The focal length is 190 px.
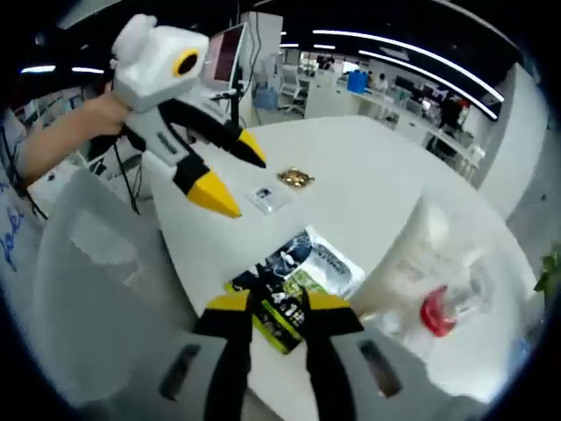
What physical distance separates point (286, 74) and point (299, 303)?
3.724 metres

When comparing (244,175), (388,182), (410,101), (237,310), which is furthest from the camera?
(410,101)

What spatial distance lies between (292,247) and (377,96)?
3.565 meters

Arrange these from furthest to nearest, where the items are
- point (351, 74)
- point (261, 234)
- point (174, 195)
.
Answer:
point (351, 74), point (174, 195), point (261, 234)

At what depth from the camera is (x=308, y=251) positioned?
0.853 ft

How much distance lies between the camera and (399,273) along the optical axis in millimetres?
97

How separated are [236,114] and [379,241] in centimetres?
72.5

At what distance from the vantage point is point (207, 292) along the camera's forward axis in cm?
20.4

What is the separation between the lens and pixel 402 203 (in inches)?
14.35

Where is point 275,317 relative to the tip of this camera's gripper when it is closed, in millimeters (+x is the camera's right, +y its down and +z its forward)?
(-15, 71, 61)

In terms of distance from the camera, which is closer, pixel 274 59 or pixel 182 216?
pixel 182 216

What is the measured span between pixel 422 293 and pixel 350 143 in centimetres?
58.8

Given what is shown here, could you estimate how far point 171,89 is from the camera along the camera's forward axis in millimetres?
111

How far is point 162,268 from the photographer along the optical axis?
0.224 metres

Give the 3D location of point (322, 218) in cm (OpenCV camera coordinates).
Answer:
(7.5, 1.6, 31.2)

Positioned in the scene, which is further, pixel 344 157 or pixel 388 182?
pixel 344 157

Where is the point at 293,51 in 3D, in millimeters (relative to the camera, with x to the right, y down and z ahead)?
(437, -4729, 3982)

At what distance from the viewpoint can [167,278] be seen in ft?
0.706

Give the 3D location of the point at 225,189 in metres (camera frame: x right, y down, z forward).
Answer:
(-0.044, -0.017, 0.150)

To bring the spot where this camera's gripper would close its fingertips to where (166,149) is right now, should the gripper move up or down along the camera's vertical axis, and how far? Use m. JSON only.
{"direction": "up", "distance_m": 0.103}

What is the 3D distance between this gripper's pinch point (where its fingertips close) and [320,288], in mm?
110

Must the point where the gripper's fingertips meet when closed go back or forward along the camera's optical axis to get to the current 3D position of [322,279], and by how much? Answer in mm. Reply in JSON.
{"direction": "forward", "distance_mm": 100}

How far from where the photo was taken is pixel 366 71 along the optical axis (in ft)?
12.184

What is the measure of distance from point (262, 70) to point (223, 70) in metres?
3.716

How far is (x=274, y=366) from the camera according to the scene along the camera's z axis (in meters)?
0.147

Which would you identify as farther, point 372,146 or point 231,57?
point 372,146
